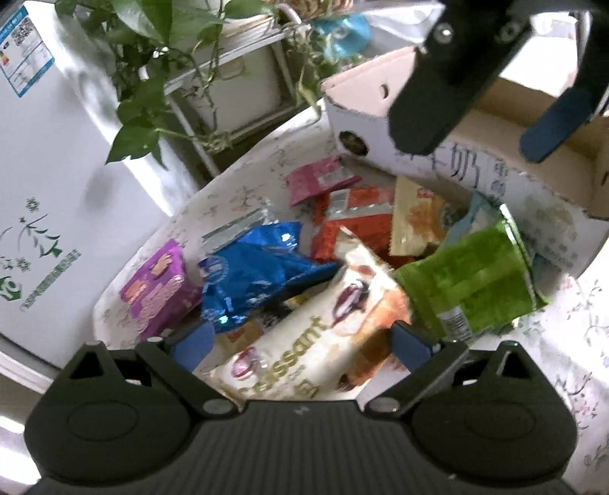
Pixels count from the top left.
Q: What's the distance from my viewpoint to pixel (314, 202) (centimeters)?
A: 28.6 cm
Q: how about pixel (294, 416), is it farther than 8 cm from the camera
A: no
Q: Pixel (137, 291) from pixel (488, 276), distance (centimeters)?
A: 29.7 cm
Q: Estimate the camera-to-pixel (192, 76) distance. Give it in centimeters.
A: 28.5 cm
